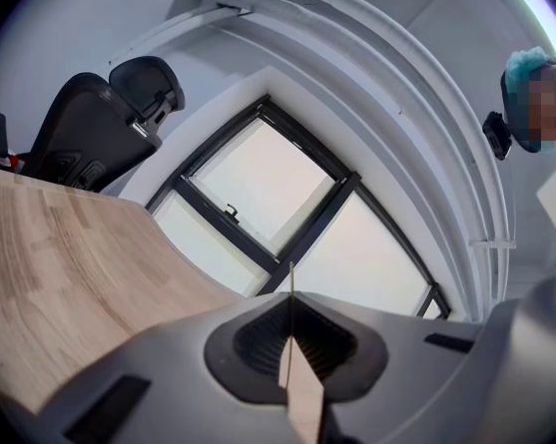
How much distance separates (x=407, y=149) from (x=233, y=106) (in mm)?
1147

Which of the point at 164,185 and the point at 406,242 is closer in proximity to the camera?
the point at 164,185

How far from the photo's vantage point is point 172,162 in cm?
71.4

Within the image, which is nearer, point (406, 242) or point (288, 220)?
point (288, 220)

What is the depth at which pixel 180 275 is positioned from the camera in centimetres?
40.2

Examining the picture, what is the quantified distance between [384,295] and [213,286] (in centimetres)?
140.6

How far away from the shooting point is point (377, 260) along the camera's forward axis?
3.593 ft

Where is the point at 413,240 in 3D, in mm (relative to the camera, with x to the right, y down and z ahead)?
(1192, 171, 1037)

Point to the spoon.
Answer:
[291, 280]

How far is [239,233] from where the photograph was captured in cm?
88.8

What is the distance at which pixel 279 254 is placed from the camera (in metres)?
0.922

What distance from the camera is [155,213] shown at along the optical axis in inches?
32.53

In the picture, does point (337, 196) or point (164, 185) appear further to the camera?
point (337, 196)

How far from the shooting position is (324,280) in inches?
39.96

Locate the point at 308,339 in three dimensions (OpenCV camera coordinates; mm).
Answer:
(17, 70, 75)

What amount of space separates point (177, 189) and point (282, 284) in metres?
0.905

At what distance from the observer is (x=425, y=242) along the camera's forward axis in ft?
3.014

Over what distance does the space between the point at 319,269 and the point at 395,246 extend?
782 mm
